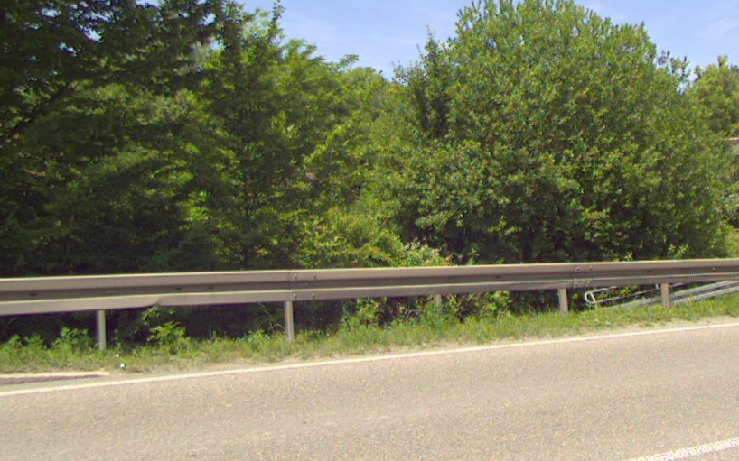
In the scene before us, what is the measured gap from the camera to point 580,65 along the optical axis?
22006 millimetres

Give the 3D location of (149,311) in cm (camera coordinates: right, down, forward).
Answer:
(-268, 95, 1086)

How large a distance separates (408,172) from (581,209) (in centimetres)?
438

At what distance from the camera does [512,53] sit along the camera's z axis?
2270cm

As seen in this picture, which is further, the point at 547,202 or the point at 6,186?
the point at 547,202

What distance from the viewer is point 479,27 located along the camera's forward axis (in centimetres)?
2307

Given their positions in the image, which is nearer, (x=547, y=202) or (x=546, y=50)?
(x=547, y=202)

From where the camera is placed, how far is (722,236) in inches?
1164

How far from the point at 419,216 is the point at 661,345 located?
12.5 meters

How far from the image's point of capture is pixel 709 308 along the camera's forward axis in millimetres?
12242

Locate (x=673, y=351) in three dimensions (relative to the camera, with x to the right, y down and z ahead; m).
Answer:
(3.00, 1.14, 8.87)

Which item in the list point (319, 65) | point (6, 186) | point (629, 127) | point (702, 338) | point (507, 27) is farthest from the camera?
point (319, 65)

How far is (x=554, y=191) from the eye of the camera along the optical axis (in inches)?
876

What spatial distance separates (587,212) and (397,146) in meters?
5.00

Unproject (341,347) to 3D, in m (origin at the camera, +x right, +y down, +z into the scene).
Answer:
(-0.27, 1.10, 8.77)

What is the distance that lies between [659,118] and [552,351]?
55.1ft

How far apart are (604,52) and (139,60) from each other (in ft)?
44.7

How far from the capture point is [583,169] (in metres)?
22.3

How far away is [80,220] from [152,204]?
0.89 m

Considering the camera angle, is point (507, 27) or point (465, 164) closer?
point (465, 164)

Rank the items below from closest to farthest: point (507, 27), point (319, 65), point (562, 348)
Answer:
point (562, 348), point (507, 27), point (319, 65)

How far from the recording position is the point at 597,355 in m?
8.62

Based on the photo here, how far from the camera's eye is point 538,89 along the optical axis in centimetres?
2128
